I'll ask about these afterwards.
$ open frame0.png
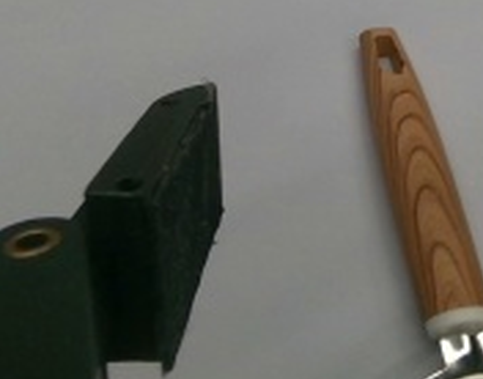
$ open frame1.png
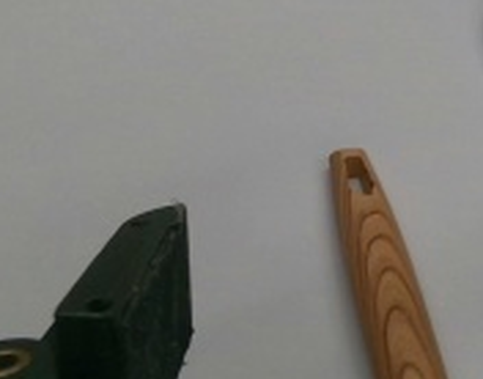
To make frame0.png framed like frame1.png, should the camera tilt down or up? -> up
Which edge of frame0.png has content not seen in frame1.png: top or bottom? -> bottom
